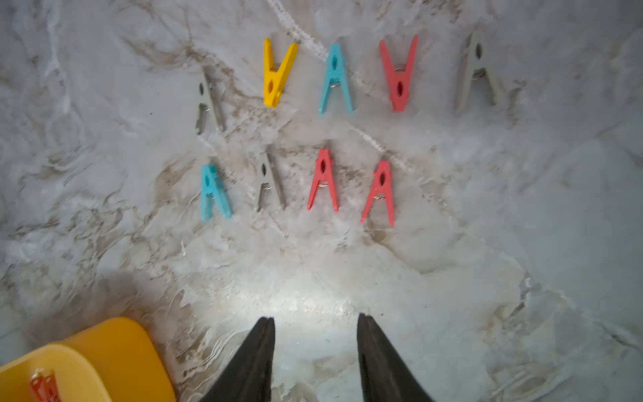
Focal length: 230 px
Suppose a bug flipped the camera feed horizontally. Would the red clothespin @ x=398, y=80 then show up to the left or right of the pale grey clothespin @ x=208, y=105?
Left
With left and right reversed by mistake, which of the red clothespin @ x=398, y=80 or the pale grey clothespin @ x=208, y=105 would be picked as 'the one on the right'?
The pale grey clothespin
